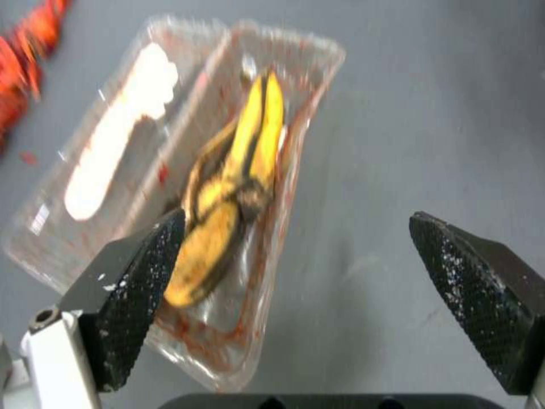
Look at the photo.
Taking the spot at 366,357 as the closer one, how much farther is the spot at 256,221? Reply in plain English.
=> By about 0.036m.
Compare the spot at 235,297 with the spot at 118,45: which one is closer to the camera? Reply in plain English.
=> The spot at 235,297 is closer to the camera.
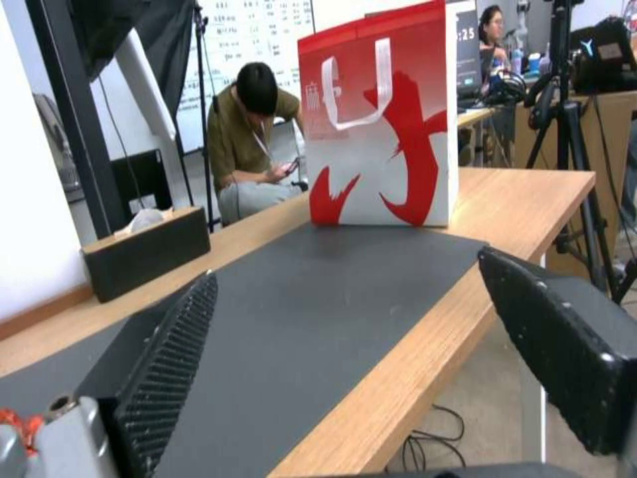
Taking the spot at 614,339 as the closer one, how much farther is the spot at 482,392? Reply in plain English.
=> By about 1.369m.
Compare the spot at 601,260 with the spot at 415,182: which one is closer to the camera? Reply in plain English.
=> The spot at 415,182 is closer to the camera.
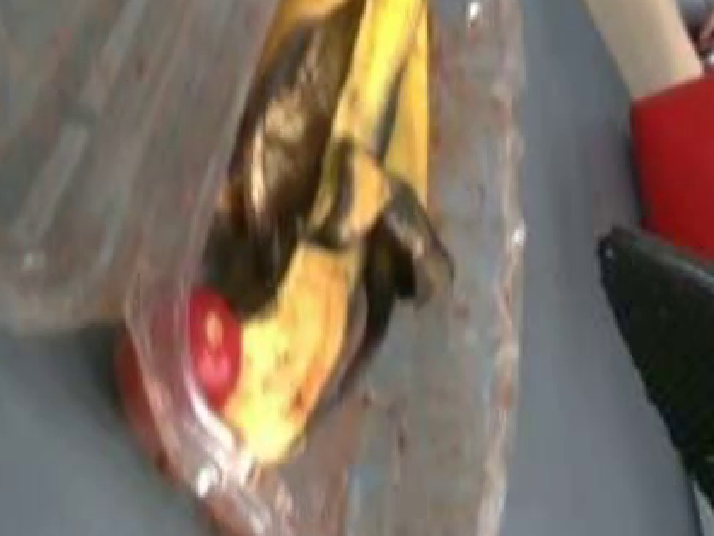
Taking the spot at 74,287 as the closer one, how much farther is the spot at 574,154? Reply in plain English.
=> By about 0.265m.
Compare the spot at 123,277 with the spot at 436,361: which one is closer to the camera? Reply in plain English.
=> The spot at 123,277 is closer to the camera.
